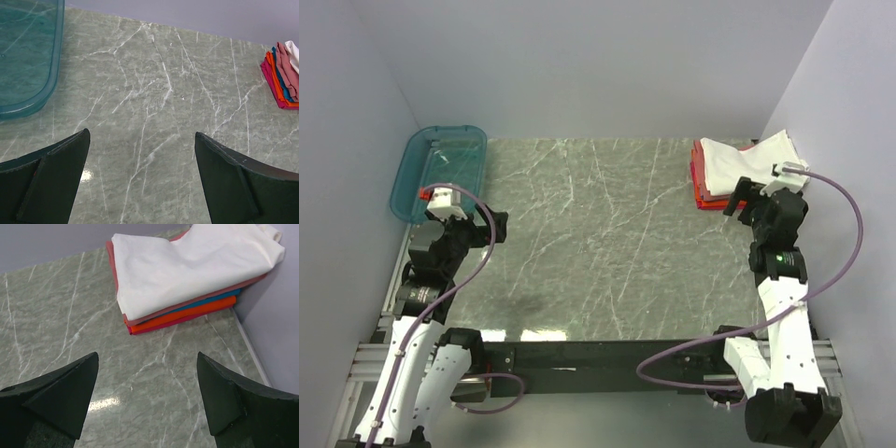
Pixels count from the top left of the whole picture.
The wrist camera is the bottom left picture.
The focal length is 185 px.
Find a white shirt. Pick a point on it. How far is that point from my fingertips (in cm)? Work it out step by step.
Where the fingertips would meet: at (146, 357), depth ~ 14.9 cm
White shirt: at (187, 266), depth ~ 32.7 cm
Ahead = object depth - fingertip depth = 32.7 - 14.9 = 17.8 cm
Right of the fingertips ~ 6.6 cm
Down from the fingertips ~ -14.1 cm
Distance = sqrt(ahead**2 + right**2 + down**2) = sqrt(17.8**2 + 6.6**2 + (-14.1)**2) = 23.6 cm
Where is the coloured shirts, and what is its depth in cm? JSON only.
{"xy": [187, 314], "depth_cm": 39.1}
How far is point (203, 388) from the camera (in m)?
0.132
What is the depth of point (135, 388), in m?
0.380
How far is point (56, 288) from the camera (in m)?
0.502
